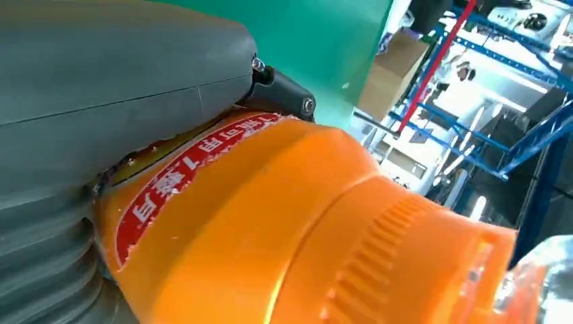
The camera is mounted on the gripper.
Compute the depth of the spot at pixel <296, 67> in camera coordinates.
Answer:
About 0.51 meters.
